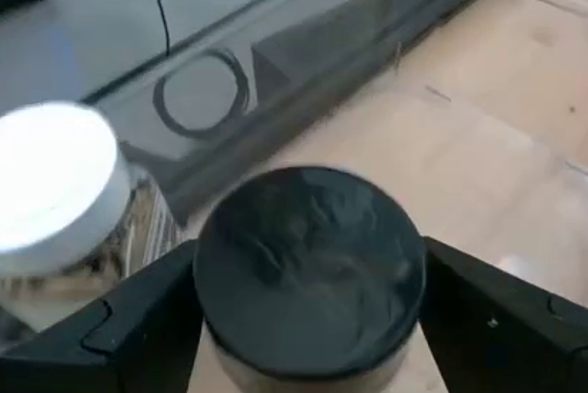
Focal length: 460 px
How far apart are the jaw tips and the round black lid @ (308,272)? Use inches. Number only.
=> 1.1
